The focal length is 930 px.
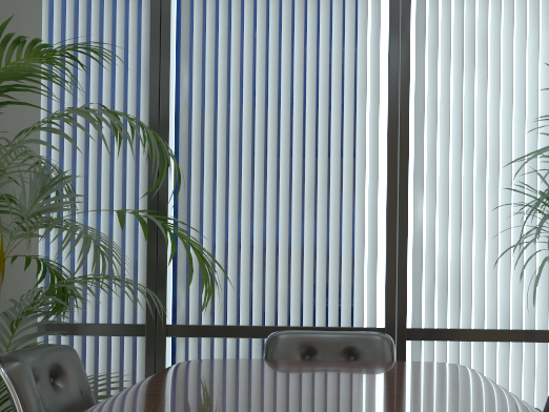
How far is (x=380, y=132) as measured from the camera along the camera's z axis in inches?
236

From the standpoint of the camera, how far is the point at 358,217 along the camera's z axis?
5948 millimetres

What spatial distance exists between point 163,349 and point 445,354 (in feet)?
5.88

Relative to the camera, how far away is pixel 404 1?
5.87m

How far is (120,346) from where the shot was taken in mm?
6050

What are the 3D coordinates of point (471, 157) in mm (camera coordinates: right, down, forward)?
(1263, -312, 5889)

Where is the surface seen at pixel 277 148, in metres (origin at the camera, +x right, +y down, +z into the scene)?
(0.02, -0.37, 6.04)

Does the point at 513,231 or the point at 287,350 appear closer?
the point at 287,350

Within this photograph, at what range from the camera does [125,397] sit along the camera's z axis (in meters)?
3.16

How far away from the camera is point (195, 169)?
6033 millimetres

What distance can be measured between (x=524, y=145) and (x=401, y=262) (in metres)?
1.09

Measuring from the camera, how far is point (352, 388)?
3400 millimetres

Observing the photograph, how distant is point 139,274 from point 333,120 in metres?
1.60

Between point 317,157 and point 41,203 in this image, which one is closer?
point 41,203

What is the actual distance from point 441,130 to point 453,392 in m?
2.91

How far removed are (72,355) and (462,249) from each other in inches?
115

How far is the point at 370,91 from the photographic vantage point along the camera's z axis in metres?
5.99

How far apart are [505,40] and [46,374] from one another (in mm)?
3711

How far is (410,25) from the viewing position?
5868 millimetres

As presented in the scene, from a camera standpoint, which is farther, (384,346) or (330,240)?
(330,240)

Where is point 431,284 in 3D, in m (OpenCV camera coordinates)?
(1.01, 0.50, 5.87)
